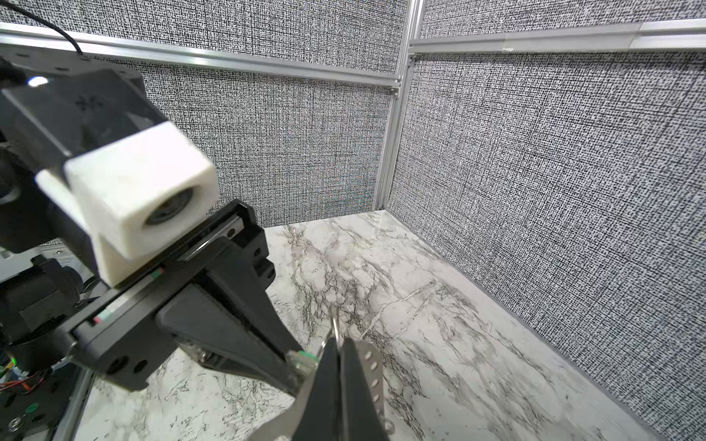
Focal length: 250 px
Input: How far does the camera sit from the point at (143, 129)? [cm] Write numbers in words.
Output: seven centimetres
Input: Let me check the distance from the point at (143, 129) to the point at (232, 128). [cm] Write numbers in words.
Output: sixty-two centimetres
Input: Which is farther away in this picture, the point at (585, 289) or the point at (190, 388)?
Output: the point at (585, 289)
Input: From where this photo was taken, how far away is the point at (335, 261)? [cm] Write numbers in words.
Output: sixty-one centimetres
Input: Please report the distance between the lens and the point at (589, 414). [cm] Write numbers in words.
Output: thirty-seven centimetres
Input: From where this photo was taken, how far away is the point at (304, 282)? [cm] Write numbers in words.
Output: fifty-four centimetres
